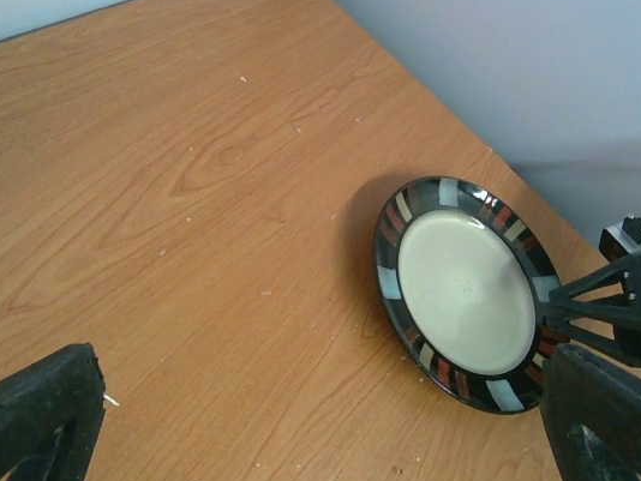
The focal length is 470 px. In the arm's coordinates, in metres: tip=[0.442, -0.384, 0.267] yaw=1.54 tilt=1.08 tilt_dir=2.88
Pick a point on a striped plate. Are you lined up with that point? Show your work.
Striped plate: at (509, 392)
Going straight down, the gripper lands at: (157, 469)
Error right in the image ≈ 0.271 m
Error up in the image ≈ 0.064 m
Image right, in the arm's axes = (cos(yaw), sin(yaw)) = (cos(1.54), sin(1.54)) = (0.031, 1.000)
Image up, in the arm's axes = (-sin(yaw), cos(yaw)) = (-1.000, 0.031)
Move = error right × image right + error up × image up = 0.271 × (0.031, 1.000) + 0.064 × (-1.000, 0.031) = (-0.056, 0.273) m
New position = tip + move = (0.442, -0.384) + (-0.056, 0.273) = (0.386, -0.111) m
Distance to move = √((-0.056)² + 0.273²) = 0.279 m
Lined up (within 0.02 m)? 0.279 ≥ 0.02, so no
